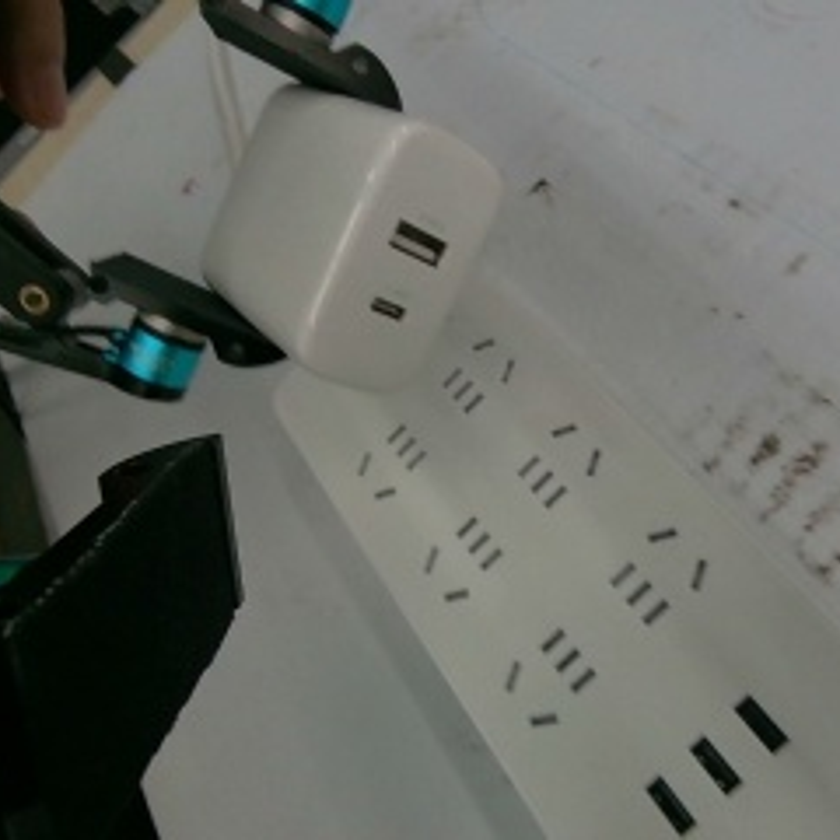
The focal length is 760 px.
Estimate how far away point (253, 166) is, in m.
0.15
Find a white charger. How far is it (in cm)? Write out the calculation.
Pixel: (362, 197)
Edges: (290, 353), (400, 118)
Apparent size = √((400 − 290)² + (353 − 118)²) = 259 px
True size ≈ 4.3 cm
Depth = focal length × true size / apparent size = 760 × 4.3 / 259 = 12.6 cm
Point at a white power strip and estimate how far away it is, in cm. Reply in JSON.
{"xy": [684, 708], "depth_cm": 17.7}
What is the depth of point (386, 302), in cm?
13.5
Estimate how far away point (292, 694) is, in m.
0.26
